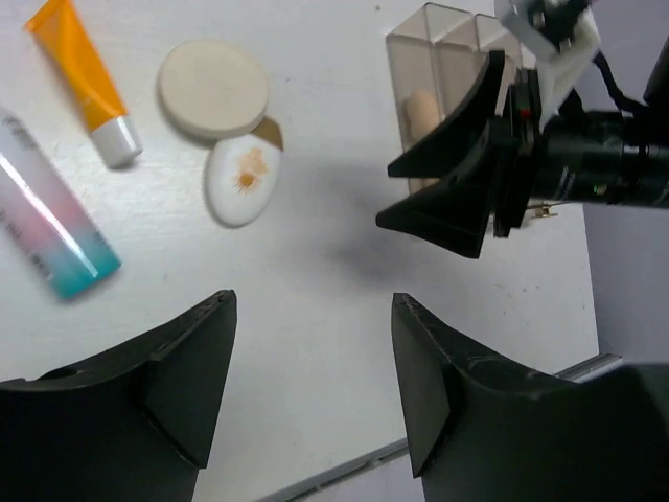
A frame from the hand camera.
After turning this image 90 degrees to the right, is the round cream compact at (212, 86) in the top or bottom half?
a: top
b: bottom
a
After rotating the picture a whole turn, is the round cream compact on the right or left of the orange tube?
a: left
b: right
b
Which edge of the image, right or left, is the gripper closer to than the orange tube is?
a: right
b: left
a
